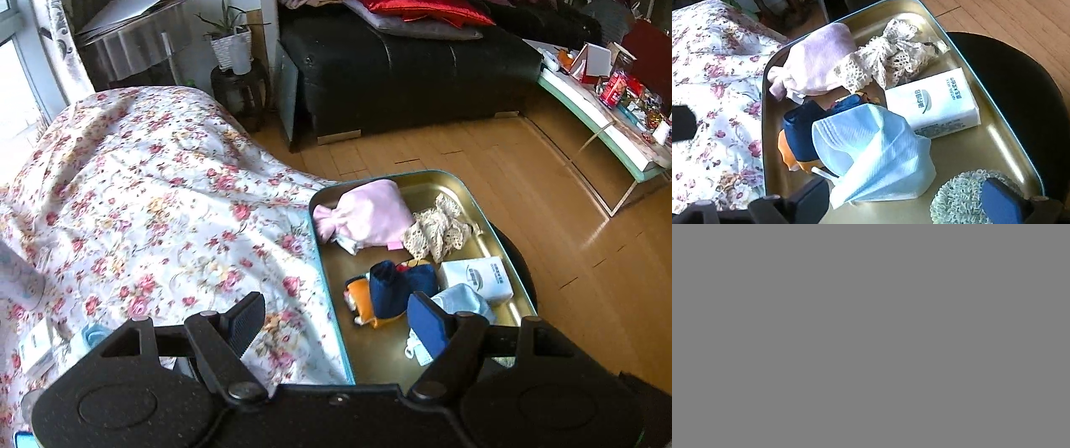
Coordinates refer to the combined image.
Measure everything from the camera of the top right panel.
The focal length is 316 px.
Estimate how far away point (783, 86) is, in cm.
31.8
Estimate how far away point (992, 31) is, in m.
0.831
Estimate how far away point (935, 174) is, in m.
0.238
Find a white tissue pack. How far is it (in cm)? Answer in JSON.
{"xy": [932, 106], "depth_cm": 25.1}
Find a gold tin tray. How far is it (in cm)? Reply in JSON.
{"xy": [1005, 144], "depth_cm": 23.5}
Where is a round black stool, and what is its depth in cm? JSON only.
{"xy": [1025, 89], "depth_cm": 35.8}
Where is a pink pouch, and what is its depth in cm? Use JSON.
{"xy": [819, 64], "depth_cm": 29.3}
